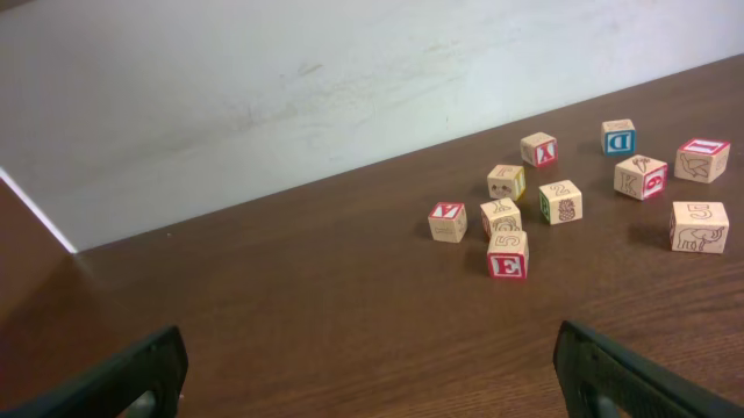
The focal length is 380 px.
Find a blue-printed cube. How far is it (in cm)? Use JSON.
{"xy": [619, 129], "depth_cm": 43.5}
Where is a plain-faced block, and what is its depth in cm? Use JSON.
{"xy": [699, 222], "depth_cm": 28.3}
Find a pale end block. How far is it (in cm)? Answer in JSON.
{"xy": [448, 216], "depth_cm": 38.5}
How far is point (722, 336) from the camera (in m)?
0.239
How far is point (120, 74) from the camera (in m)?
0.546
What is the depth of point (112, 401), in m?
0.068
